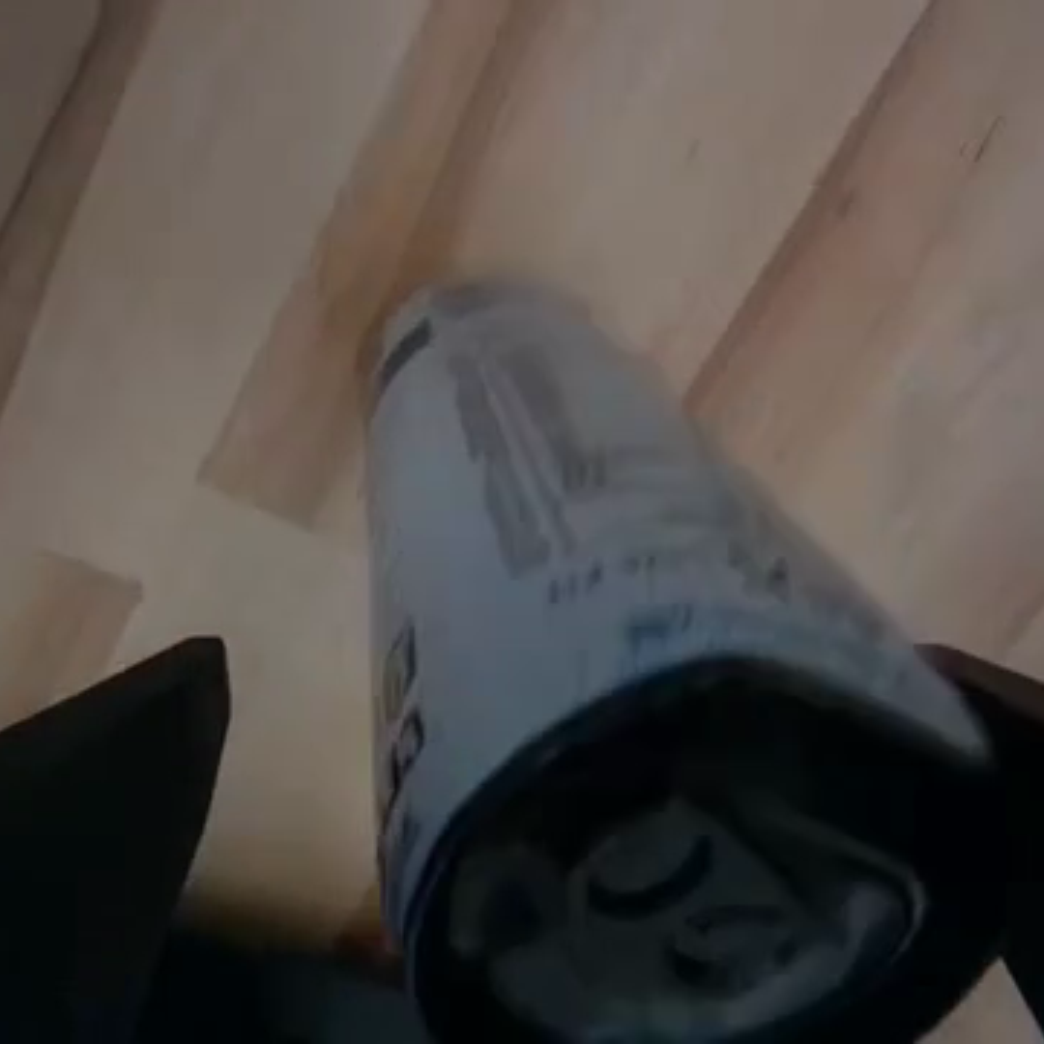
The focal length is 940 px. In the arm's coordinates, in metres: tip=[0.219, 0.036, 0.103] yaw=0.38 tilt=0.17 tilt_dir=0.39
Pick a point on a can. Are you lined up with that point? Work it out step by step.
Can: at (691, 827)
Going straight down, the gripper lands at: (588, 694)
Offset right in the picture ~ 0.001 m
Offset up in the picture ~ 0.005 m (measured parallel to the ground, though from here the point appears below the landing spot)
Picture right, in the arm's axes = (cos(yaw), sin(yaw)) = (cos(0.38), sin(0.38)) = (0.929, 0.371)
Picture up, in the arm's axes = (-sin(yaw), cos(yaw)) = (-0.371, 0.929)
Move = offset right * picture right + offset up * picture up = 0.001 * (0.929, 0.371) + 0.005 * (-0.371, 0.929) = (-0.001, 0.005) m
New position = tip + move = (0.219, 0.036) + (-0.001, 0.005) = (0.218, 0.041) m
Length of the move = sqrt((-0.001)**2 + 0.005**2) = 0.005 m
Lined up (within 0.02 m)? 0.005 < 0.02, so yes
